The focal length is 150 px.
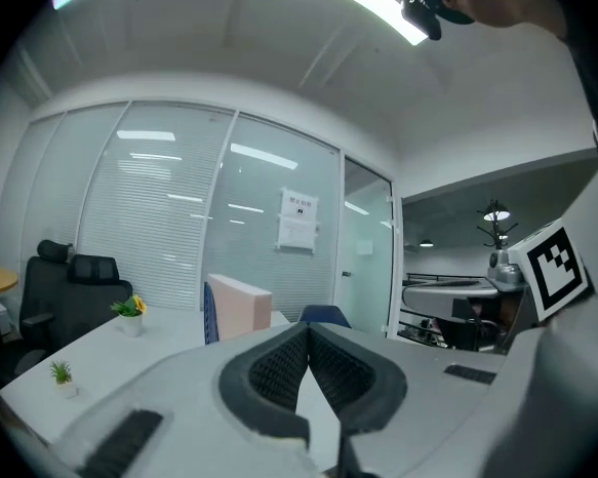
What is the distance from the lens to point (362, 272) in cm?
163.9

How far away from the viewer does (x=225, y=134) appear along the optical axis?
1113 millimetres

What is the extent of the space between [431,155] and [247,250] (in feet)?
8.55

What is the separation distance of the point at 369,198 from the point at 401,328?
183.1 centimetres

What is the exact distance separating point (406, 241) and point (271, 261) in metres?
4.65

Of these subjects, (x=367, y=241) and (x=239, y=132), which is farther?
(x=367, y=241)

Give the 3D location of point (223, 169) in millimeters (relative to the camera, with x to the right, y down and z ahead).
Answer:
(-584, -535, 1087)

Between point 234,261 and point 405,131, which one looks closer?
point 234,261

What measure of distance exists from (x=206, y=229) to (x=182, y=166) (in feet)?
1.73

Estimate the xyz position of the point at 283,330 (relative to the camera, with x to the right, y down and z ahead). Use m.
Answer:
(-0.011, 0.060, 0.091)

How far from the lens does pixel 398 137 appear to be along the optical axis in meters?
2.15

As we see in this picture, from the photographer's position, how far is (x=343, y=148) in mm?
1598

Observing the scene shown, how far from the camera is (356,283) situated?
1.59m

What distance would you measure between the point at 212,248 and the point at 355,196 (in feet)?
5.00

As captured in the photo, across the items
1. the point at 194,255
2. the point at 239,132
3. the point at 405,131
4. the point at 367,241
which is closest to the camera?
the point at 194,255

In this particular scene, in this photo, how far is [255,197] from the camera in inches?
46.08

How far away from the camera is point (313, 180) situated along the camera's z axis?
4.589 ft

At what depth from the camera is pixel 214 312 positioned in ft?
1.01

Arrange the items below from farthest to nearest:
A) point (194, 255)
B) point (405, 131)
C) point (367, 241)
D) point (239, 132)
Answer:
point (405, 131) → point (367, 241) → point (239, 132) → point (194, 255)

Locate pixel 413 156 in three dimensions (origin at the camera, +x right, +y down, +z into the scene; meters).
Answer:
(1.728, -1.293, 1.875)

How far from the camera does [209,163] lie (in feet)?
3.44

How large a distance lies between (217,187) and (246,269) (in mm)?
643

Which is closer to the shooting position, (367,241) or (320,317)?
(320,317)
